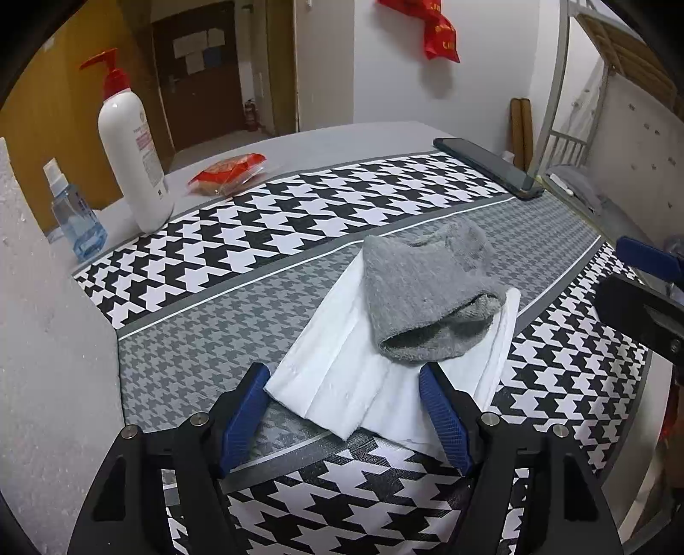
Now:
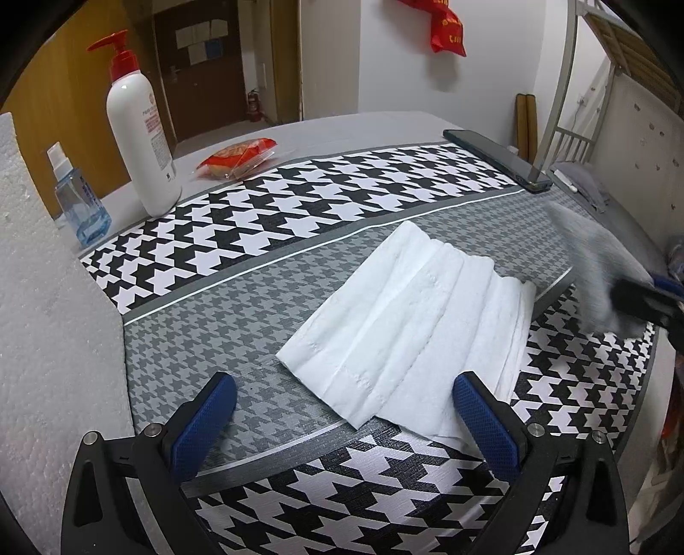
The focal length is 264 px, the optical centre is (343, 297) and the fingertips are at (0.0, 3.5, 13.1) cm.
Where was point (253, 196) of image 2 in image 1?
[241, 212]
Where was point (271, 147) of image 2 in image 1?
[260, 162]
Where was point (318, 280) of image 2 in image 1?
[300, 297]
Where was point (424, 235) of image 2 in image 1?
[405, 249]
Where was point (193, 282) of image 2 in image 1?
[183, 299]
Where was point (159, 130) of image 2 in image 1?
[150, 147]
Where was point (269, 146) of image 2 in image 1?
[257, 161]
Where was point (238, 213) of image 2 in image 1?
[227, 230]
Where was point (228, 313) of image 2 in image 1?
[215, 329]
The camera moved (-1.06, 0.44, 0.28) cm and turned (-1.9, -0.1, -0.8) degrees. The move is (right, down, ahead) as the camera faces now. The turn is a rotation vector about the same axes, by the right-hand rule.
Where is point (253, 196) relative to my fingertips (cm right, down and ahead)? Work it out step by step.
In image 1: (241, 212)
Lens distortion: too large to triangulate
Estimated depth ≈ 20.8 cm
Right of the camera ≈ -7.8 cm
Down from the camera ≈ -8.8 cm
From the fingertips = (right, down, depth) - fingertips = (-7.8, -8.8, 20.8) - (0.0, 3.5, 13.1) = (-7.8, -12.3, 7.7) cm
Is that point where the fingertips would close? no
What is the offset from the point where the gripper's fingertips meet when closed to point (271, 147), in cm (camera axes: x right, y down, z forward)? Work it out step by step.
In image 1: (260, 162)
Lens distortion: too large to triangulate
Estimated depth ≈ 23.3 cm
Right of the camera ≈ -7.4 cm
Down from the camera ≈ -15.5 cm
From the fingertips = (right, down, depth) - fingertips = (-7.4, -15.5, 23.3) - (0.0, 3.5, 13.1) = (-7.4, -19.0, 10.2) cm
Is that point where the fingertips would close? no
